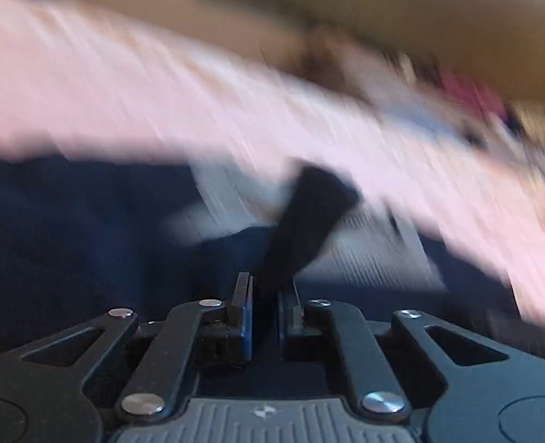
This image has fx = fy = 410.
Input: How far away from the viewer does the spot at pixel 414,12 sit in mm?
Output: Around 1133 millimeters.
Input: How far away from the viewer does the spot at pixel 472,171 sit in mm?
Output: Around 592 millimeters.
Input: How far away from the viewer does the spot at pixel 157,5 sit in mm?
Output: Around 1024 millimeters.
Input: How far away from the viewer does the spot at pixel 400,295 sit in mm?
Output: Around 269 millimeters.
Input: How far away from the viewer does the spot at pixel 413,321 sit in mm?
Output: Around 90 millimeters.
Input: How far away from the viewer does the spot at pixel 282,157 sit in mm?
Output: Around 370 millimeters.
